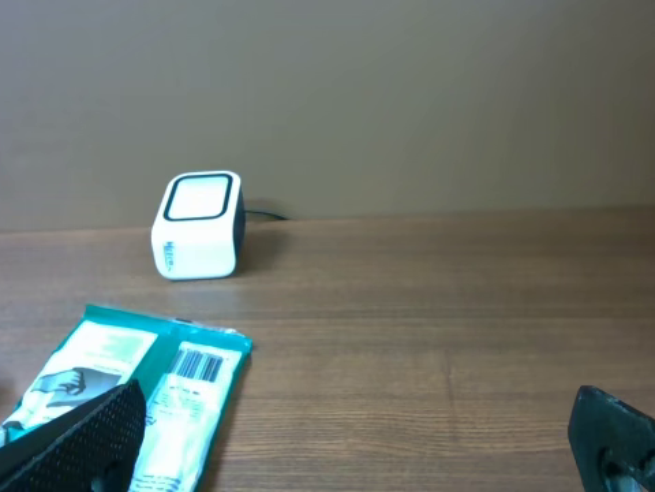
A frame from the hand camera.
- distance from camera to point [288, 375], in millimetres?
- About 359 mm.
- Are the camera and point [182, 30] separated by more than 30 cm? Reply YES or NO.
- YES
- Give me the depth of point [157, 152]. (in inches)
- I'd estimate 23.9 in.
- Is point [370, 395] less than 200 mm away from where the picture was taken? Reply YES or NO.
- NO
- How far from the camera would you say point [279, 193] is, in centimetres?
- Around 62.3 cm.
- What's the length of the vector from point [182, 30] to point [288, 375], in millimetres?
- Looks like 422 mm.
